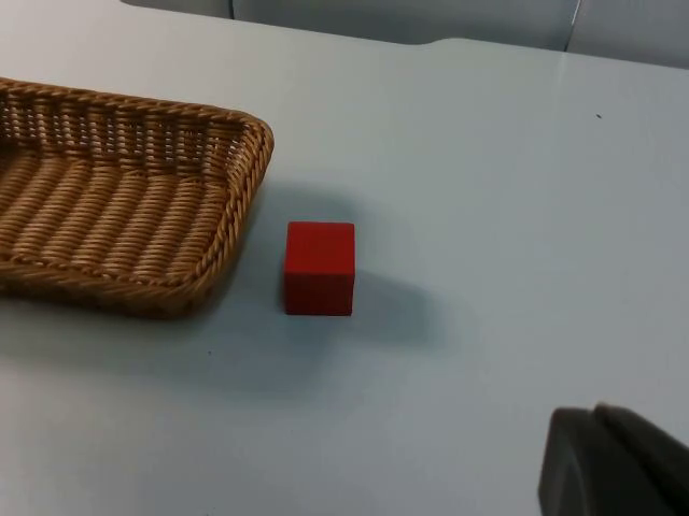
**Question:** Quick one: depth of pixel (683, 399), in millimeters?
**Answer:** 442 mm.

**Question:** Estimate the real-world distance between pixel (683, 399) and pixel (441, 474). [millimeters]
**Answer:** 176 mm.

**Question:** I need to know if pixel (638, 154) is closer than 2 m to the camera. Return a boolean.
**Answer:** True

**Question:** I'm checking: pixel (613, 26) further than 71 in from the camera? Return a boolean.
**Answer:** False

